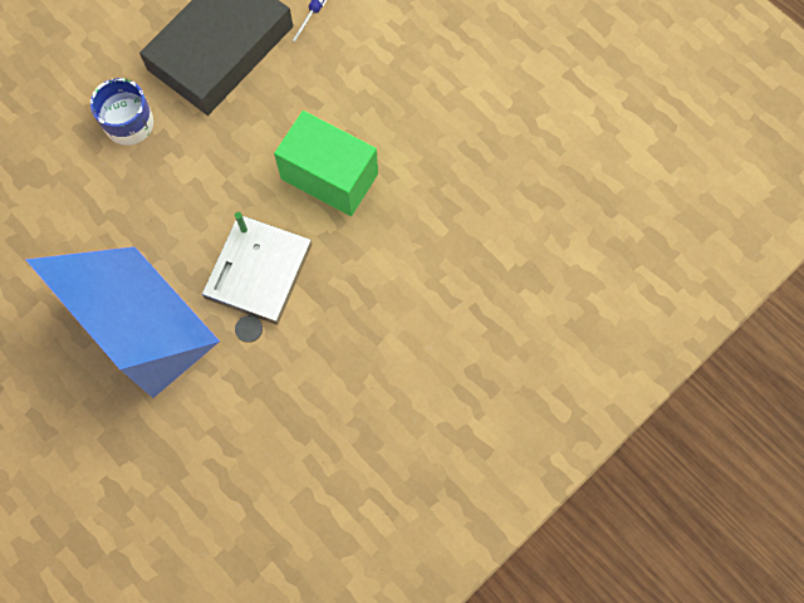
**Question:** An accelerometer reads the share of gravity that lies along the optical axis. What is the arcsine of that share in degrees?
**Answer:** 73

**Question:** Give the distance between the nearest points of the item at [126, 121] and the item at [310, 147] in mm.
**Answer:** 127

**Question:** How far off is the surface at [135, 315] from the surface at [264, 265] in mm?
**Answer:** 119

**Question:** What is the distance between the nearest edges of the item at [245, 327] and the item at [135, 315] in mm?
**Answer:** 14

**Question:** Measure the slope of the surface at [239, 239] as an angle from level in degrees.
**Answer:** 1

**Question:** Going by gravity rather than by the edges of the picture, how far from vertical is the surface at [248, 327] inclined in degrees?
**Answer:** 90

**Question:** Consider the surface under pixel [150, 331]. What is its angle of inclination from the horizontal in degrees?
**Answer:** 55

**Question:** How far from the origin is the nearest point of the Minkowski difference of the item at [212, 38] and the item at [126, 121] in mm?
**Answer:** 26

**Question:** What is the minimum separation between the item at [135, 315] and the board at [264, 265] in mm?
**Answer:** 14

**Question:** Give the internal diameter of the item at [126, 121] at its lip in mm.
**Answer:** 42

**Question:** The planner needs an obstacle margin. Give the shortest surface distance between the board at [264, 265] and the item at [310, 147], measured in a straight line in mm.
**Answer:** 39

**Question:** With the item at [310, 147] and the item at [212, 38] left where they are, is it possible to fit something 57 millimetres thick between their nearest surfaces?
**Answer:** Yes.

